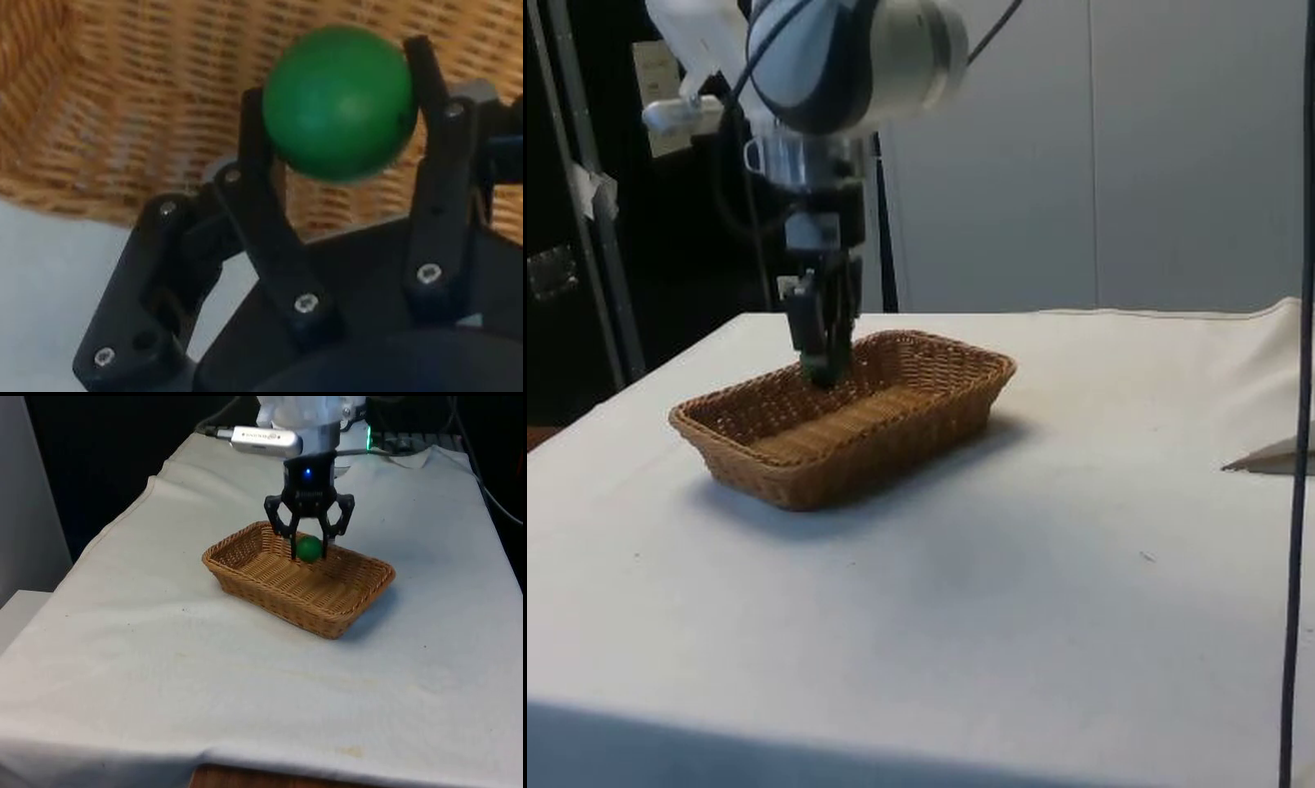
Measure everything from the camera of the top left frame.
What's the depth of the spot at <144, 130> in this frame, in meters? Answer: 0.325 m from the camera.
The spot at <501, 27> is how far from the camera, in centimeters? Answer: Maybe 31.0 cm.
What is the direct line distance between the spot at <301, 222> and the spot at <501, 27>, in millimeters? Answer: Around 100 mm.
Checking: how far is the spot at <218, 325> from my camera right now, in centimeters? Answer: About 42.7 cm.
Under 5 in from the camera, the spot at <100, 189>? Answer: Nope
